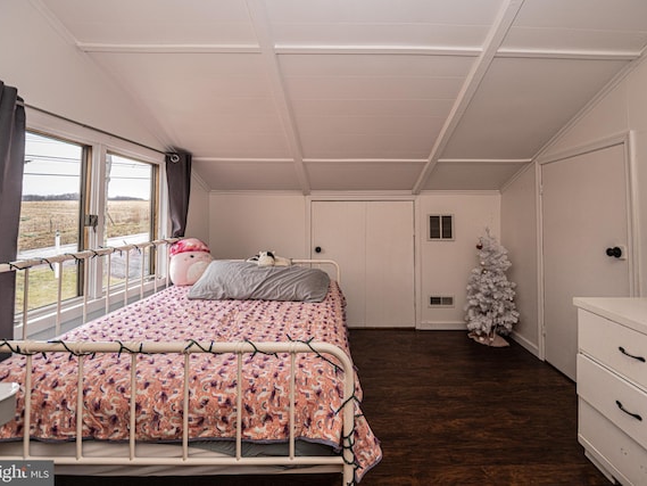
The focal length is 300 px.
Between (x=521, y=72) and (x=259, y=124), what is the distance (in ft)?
6.17

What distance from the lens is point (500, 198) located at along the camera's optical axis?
11.2 ft

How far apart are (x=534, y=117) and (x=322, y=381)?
2500mm

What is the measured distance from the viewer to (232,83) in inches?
81.7

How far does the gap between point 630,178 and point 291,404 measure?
2376 millimetres

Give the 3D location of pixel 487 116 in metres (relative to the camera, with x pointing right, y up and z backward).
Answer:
(1.26, 0.97, -2.25)

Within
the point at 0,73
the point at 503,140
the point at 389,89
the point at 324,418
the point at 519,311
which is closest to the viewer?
the point at 324,418

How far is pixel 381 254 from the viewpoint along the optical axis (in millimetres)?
3572

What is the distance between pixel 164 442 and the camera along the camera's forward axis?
104 centimetres

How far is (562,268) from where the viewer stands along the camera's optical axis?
2431mm

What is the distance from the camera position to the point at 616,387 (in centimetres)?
125

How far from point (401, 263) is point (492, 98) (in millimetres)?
1961

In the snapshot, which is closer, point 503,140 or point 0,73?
point 0,73

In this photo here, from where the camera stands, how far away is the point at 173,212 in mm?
2812

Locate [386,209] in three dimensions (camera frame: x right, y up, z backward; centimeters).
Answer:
(76, 40, -357)

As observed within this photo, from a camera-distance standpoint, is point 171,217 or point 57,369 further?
point 171,217

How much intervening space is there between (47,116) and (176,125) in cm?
90

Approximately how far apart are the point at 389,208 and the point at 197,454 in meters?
3.02

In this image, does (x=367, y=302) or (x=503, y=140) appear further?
(x=367, y=302)

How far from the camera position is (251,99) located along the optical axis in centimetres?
220

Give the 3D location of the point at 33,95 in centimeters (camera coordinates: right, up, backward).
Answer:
(-147, 75, -161)

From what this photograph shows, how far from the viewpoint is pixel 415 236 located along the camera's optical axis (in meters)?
3.53

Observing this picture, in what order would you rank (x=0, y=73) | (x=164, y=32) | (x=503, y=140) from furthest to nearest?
(x=503, y=140) → (x=164, y=32) → (x=0, y=73)
